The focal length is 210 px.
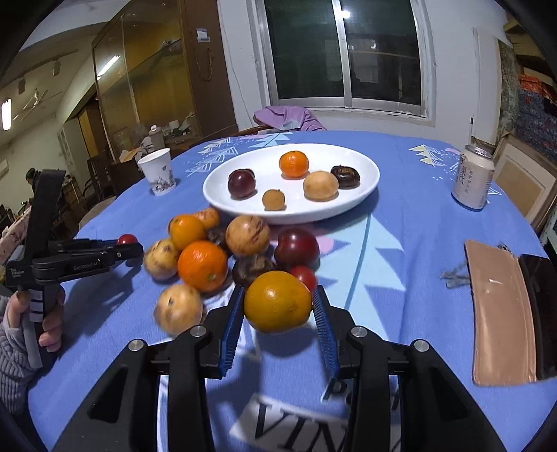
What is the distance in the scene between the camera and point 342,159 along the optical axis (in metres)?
0.350

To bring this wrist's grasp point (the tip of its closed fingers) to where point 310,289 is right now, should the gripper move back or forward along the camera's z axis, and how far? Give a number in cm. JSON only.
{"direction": "forward", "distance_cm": 3.0}

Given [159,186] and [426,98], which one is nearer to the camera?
[159,186]

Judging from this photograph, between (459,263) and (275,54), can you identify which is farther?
(275,54)

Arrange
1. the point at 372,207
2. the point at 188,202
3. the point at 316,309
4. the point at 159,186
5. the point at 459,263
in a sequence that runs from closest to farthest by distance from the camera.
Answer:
1. the point at 316,309
2. the point at 459,263
3. the point at 372,207
4. the point at 188,202
5. the point at 159,186

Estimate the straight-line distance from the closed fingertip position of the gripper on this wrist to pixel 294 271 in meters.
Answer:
0.041

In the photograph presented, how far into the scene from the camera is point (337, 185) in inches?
10.40

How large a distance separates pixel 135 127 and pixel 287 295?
6.803 feet

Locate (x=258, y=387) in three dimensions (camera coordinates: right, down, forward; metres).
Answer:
(-0.014, 0.101, 0.118)

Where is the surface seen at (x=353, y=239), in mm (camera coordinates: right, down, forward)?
(79, 3, 220)

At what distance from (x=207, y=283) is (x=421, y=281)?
19.0 centimetres

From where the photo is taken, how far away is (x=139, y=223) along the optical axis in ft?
1.021

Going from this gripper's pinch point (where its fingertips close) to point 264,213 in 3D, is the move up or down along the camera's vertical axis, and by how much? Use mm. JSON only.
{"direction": "up", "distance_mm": 60}

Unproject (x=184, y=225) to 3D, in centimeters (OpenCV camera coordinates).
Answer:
(-8.9, -1.1, 18.6)

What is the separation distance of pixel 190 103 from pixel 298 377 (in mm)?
1372

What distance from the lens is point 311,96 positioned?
1.286 meters

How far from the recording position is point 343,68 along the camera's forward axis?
3.397 feet

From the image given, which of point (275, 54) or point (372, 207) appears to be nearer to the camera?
point (372, 207)

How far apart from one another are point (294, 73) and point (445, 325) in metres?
1.651

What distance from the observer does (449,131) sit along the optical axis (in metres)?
0.925

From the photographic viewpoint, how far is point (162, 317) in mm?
139

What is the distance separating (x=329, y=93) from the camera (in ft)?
4.006

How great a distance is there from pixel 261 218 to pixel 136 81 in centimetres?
177.2

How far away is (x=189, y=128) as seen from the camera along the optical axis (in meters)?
1.322

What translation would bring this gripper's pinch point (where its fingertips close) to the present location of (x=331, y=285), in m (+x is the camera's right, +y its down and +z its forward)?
(0.044, 0.005, 0.051)

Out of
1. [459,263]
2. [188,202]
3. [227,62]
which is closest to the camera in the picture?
[459,263]

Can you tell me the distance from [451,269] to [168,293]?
0.265 m
